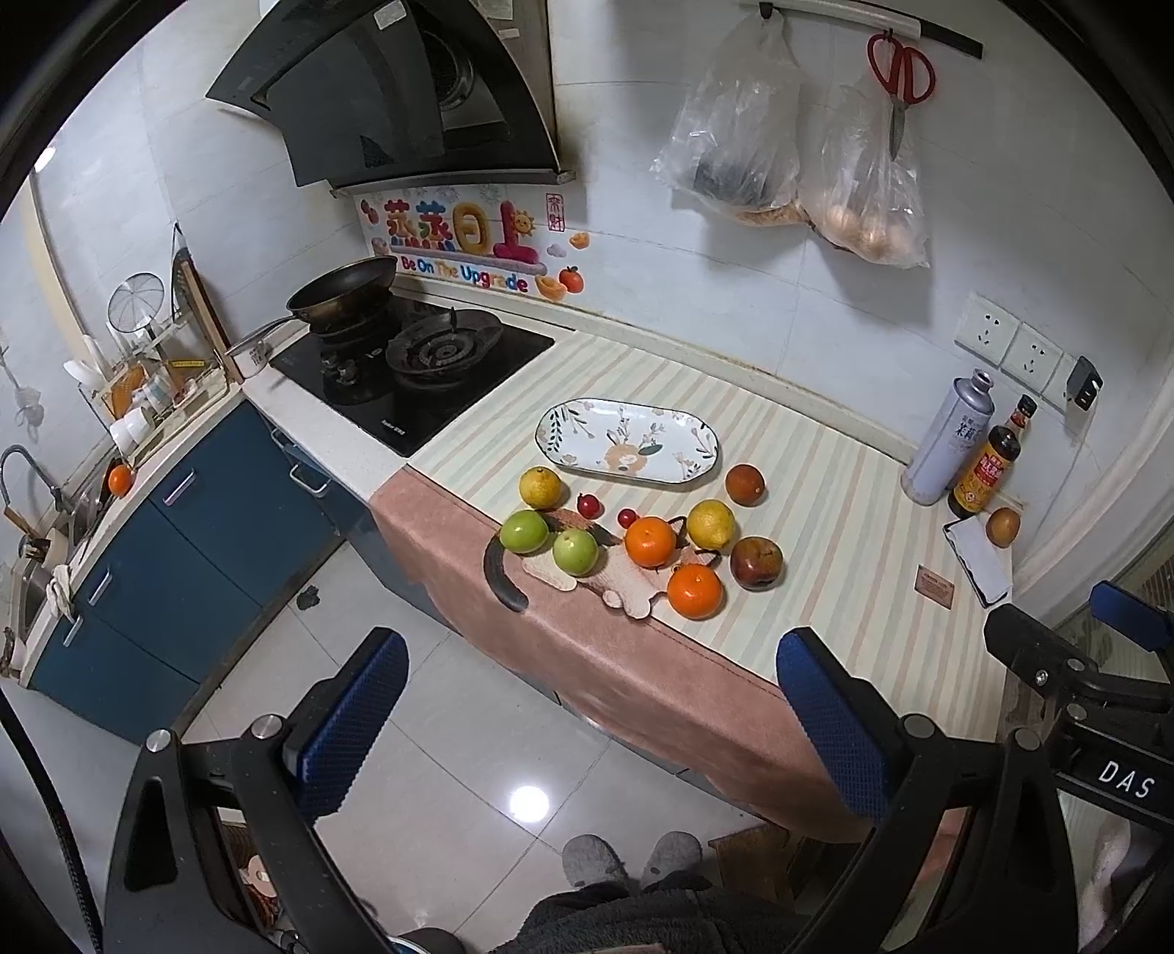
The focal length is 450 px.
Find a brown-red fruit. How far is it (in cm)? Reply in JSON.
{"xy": [745, 485], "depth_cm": 59.4}
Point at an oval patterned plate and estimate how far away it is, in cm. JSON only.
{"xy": [628, 442], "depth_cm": 70.2}
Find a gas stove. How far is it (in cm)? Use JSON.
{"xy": [434, 360], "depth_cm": 85.6}
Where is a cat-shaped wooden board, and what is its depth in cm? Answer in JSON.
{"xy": [602, 580], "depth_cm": 56.1}
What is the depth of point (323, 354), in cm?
89.2
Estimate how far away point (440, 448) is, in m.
0.72
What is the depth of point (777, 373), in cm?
74.1
